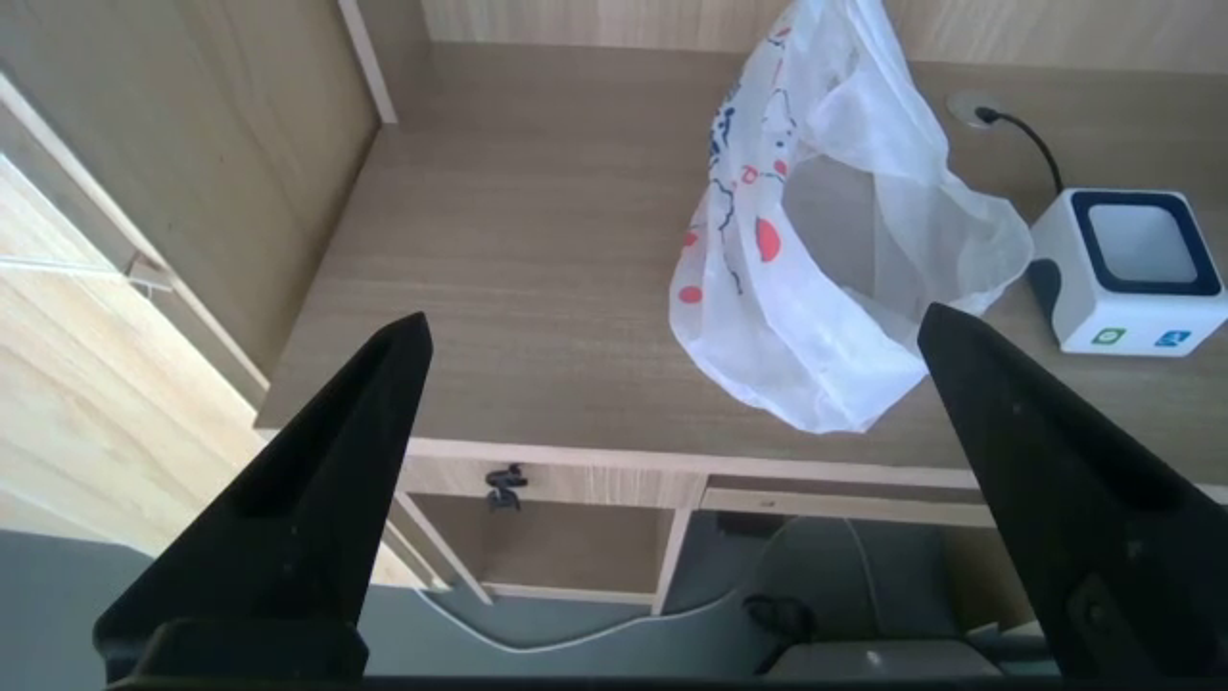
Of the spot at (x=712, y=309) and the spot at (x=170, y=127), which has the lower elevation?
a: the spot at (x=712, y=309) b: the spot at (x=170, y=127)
a
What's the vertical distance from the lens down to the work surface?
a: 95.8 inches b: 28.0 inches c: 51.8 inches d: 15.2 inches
d
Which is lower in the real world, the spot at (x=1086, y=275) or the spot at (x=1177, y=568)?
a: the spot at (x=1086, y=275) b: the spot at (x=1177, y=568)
a
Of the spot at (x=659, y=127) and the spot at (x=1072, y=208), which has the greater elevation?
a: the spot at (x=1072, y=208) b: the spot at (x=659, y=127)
a
